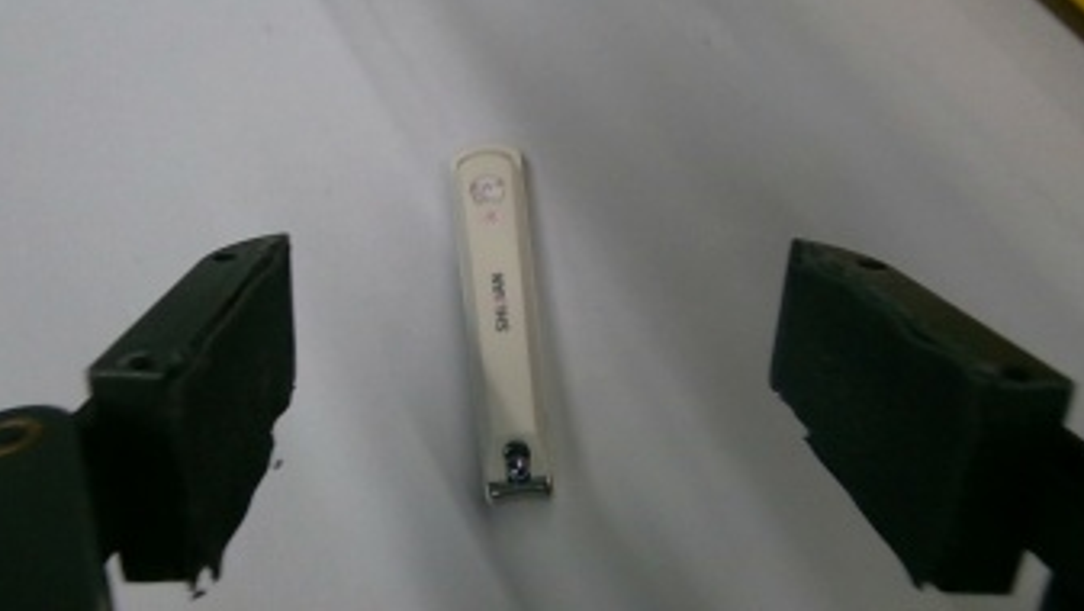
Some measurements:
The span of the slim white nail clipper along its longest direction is 7cm.
